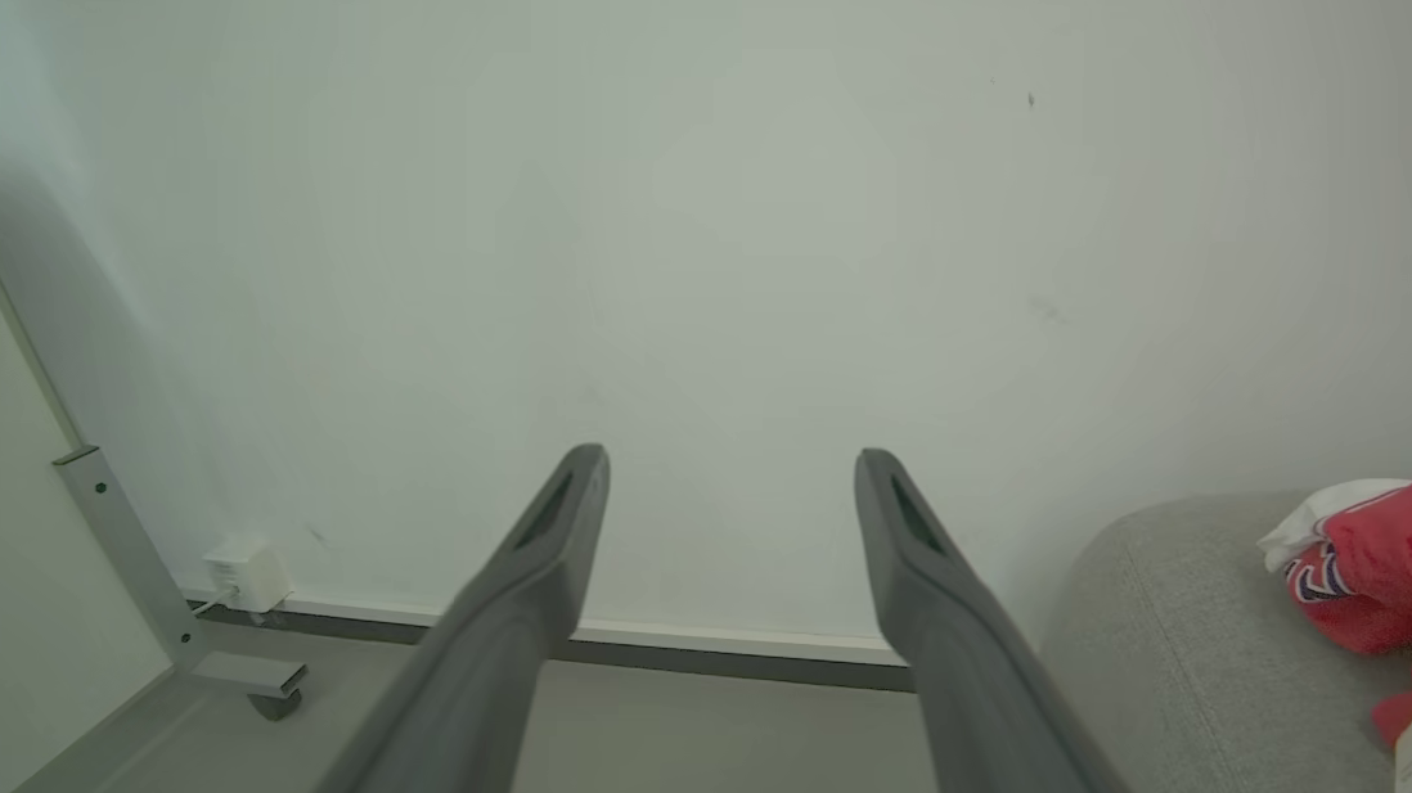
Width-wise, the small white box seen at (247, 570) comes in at 10 centimetres.
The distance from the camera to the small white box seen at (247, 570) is 86 centimetres.
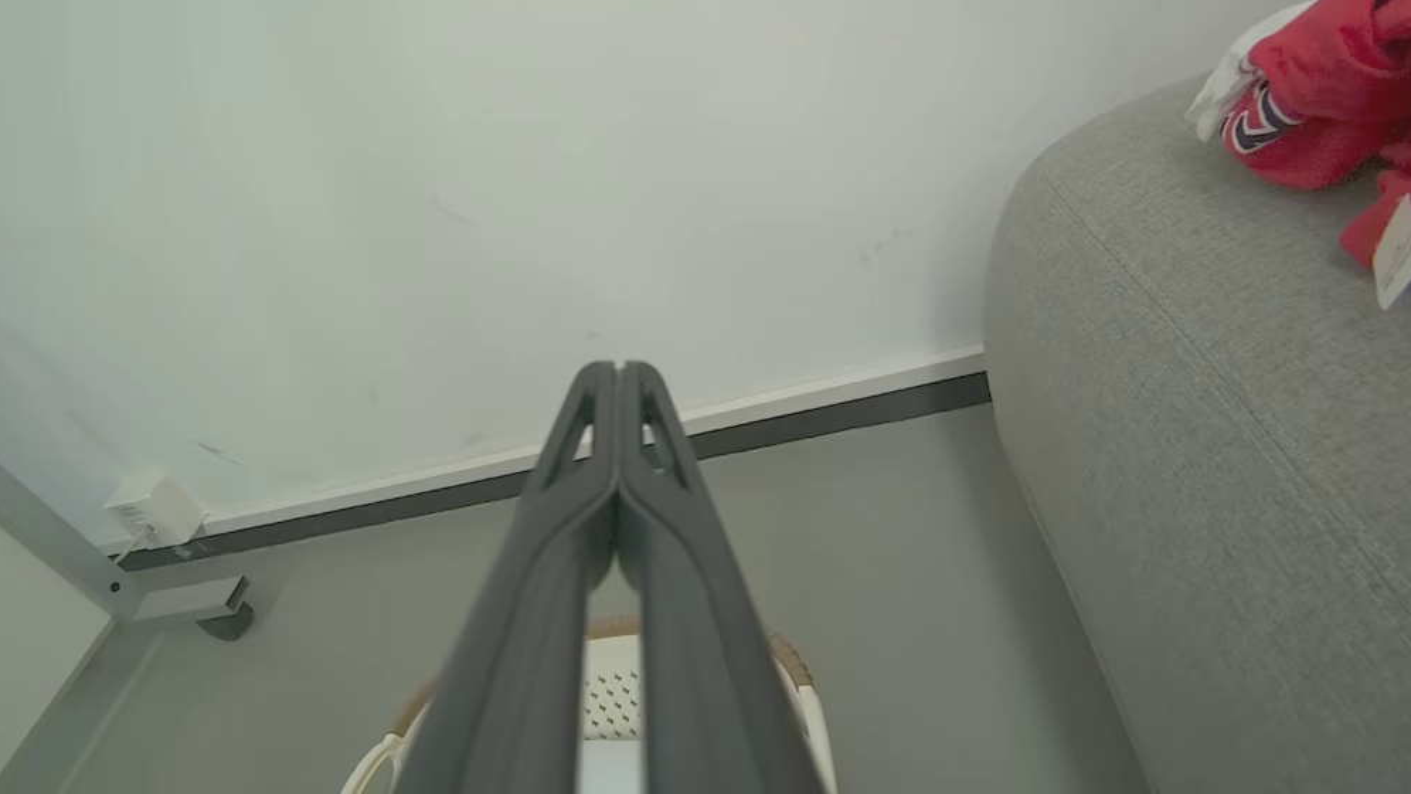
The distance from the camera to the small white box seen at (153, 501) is 90 centimetres.
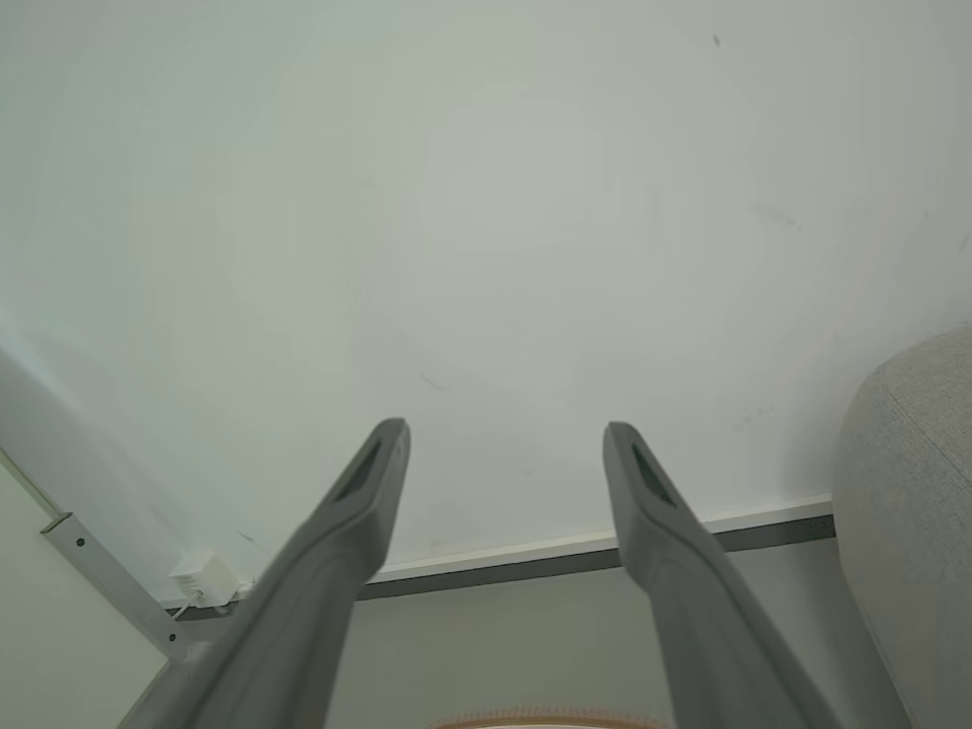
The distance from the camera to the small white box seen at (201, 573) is 89 centimetres.
